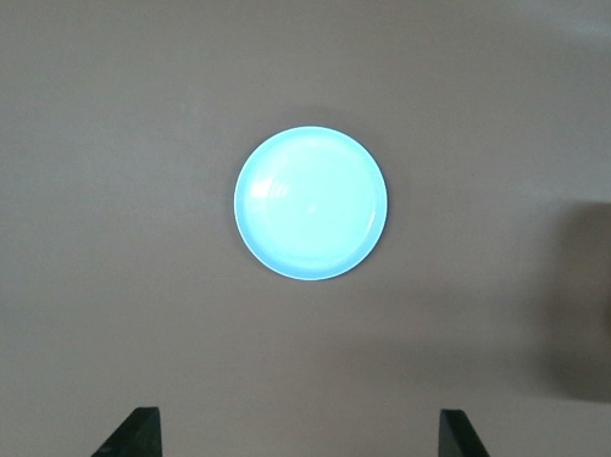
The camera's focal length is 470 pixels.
width of the blue plate? [cm] Leave out the unit.
Answer: 18.6
